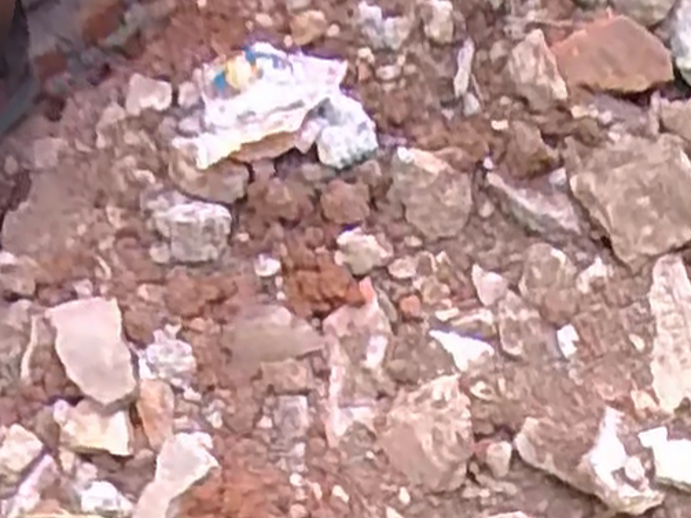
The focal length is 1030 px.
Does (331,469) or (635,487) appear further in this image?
(331,469)

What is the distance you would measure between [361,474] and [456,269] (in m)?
0.167

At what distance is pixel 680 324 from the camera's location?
692 mm

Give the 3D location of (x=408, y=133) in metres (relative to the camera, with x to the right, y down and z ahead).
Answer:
(0.048, -0.096, 0.791)

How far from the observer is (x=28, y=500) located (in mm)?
728

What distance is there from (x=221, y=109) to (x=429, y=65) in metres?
0.160

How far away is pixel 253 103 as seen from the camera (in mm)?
769

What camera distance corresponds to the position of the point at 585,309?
0.729 metres

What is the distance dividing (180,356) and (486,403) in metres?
0.219

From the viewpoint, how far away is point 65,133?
82.3 cm

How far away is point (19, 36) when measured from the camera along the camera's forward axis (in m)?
1.011

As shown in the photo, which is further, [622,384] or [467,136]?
[467,136]

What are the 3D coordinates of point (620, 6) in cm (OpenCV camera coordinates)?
(20.2, -18.7, 77.8)

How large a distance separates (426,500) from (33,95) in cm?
62.3

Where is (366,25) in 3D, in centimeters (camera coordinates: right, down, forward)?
(1.5, -17.7, 78.3)

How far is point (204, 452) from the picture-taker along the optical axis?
0.690 metres

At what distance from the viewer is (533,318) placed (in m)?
0.740

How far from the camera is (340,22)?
2.551 ft

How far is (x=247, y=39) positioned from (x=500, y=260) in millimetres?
260

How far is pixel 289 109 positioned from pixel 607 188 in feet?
0.767

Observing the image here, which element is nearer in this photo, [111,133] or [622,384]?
[622,384]
